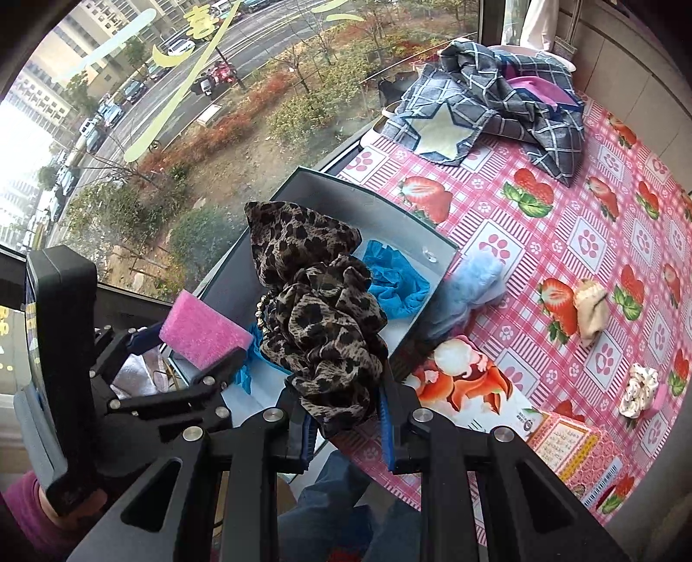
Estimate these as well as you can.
Which is at less depth: the point at (185, 420) or the point at (394, 244)?
The point at (185, 420)
I want to know how far the point at (358, 221) is from the camera. Use cm.
About 33.8 cm
What's the depth of the point at (443, 431) in this frame? Use cm.
About 6.7 cm
How far is the point at (355, 418) from where the picture was taken? Use cm.
About 9.0 cm
